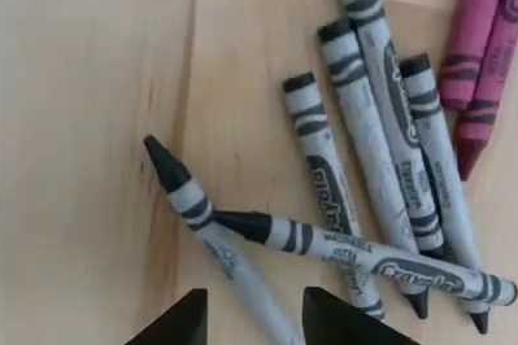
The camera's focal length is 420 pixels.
Input: Which side edge, left or right, would the silver-grey crayon near (340, 46) leave the frame through if it took the shortest horizontal path out?
Output: right
Input: Suppose the silver-grey crayon near (340, 46) gets bumped leftward in the photo. Does that move it toward the centre?
Output: yes
Input: If someone pokes the left side of the maroon crayon near (473, 21) from the camera's perspective, does it slide farther or closer with respect to the grey crayon near (381, 44)?
Output: farther
Input: If the photo were rotated 180 degrees, which side would the grey crayon near (381, 44) end up on, right or left?
Output: left
Input: If this photo were rotated a quarter turn anticlockwise, which part would the maroon crayon near (473, 21) end up in, bottom or top?
Output: top
